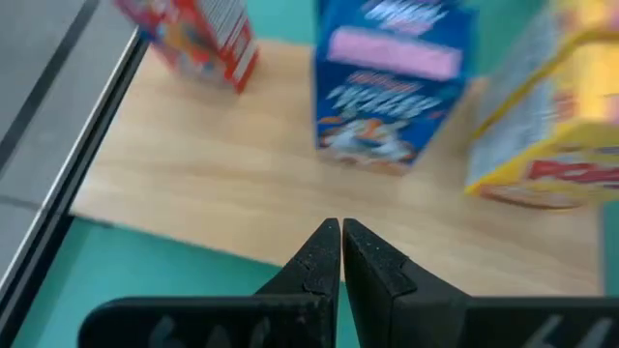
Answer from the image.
the camera and the surface at x=71, y=286 more than 70 cm apart? Answer yes or no. -> no
the camera and the surface at x=468, y=148 more than 10 cm apart? Answer yes or no. -> yes
the camera and the surface at x=66, y=95 more than 90 cm apart? Answer yes or no. -> yes
the camera and the surface at x=167, y=86 more than 10 cm apart? Answer yes or no. -> yes
the camera and the surface at x=227, y=247 more than 50 cm apart? Answer yes or no. -> no
the camera and the surface at x=537, y=154 more than 7 cm apart? Answer yes or no. -> yes
Looking at this photo, what's the depth of the surface at x=525, y=260? Tell me briefly. -> 22.4 cm or so.
